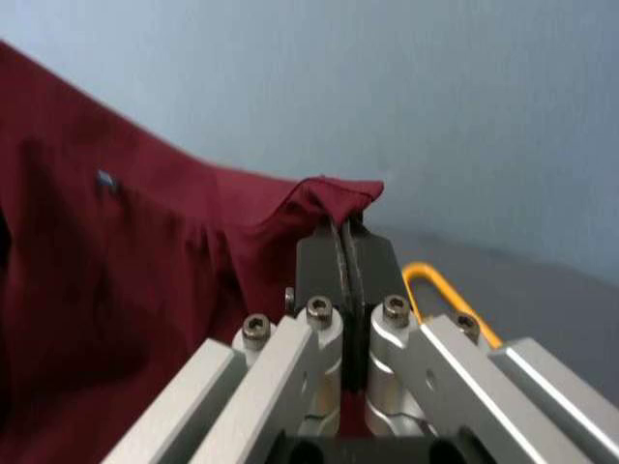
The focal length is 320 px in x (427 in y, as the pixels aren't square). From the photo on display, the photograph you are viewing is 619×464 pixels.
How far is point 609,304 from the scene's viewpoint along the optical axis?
14.65 inches

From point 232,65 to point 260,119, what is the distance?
0.080 meters

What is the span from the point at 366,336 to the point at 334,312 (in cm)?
1.4

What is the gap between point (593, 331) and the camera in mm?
345

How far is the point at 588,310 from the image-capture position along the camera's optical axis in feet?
1.201

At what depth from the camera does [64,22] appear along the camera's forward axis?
2.189 ft

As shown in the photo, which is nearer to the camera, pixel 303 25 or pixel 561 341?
pixel 561 341

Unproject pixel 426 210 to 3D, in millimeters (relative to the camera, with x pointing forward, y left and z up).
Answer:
(479, -182, 27)

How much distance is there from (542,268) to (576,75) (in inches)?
7.38

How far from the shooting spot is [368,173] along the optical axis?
1.624 ft

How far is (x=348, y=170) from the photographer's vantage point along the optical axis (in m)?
0.510

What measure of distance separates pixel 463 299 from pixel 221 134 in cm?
45.9

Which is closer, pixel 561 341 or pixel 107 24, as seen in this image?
pixel 561 341

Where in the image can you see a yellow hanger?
(439, 288)

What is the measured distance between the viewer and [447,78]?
15.61 inches

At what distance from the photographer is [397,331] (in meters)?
0.089

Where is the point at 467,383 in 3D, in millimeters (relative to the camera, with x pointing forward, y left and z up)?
(64, -33, -23)

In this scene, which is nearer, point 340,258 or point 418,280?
point 340,258

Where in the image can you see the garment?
(135,280)
